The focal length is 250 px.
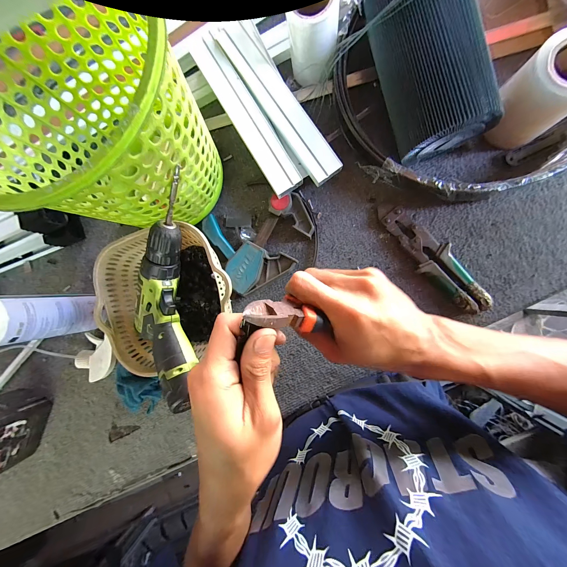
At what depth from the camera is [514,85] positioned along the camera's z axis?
31.4cm

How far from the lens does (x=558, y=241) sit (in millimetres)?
359

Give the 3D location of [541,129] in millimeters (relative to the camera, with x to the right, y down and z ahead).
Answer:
(342, -204, 333)

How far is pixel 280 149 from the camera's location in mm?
377

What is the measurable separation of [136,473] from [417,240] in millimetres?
614

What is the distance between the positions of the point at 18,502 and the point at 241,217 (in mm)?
720

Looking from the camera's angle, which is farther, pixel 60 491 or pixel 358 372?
pixel 60 491

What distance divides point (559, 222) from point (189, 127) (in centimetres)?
51.5

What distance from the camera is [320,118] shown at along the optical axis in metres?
0.40

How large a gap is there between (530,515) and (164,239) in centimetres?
39.4

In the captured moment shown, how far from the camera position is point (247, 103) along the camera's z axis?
0.38 meters

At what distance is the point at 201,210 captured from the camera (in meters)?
0.39

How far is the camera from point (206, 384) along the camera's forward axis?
0.15 meters

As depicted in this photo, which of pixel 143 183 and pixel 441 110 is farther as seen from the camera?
pixel 441 110

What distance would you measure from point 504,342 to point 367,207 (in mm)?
258

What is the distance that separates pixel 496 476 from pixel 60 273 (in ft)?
2.25

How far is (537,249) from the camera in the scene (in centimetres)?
36.3

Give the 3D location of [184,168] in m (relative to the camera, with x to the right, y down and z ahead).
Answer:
(-0.113, -0.132, 0.288)

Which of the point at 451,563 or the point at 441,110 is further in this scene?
the point at 441,110

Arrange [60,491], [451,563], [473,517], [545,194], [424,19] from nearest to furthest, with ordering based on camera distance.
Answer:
[451,563]
[473,517]
[424,19]
[545,194]
[60,491]

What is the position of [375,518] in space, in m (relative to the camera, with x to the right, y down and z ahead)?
(0.069, 0.176, 0.188)

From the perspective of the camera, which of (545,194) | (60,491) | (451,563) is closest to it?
(451,563)

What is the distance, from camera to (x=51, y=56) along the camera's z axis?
29.9 centimetres
